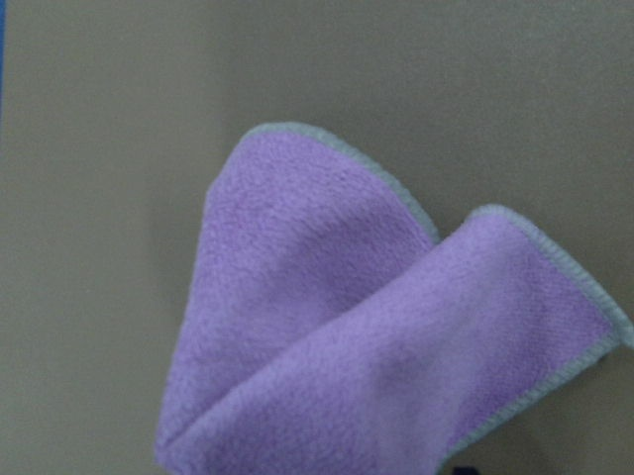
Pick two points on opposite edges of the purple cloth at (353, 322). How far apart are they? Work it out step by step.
True size ≈ 13.6 cm
Edges: (191, 288), (579, 371)
Size in pixels = √((579 - 191)² + (371 - 288)²) = 397 px
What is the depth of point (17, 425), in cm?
21.6
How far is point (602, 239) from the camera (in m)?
0.154
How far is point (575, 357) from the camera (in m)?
0.157
